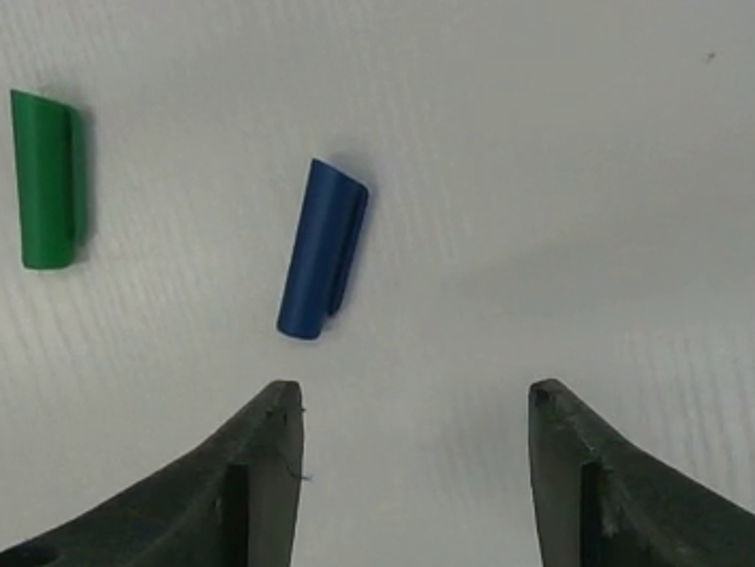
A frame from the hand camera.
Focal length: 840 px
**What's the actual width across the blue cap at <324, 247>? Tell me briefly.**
About 14 mm.

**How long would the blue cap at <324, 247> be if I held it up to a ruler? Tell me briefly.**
Best guess, 40 mm.

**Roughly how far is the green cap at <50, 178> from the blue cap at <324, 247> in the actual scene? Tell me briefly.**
Approximately 66 mm.

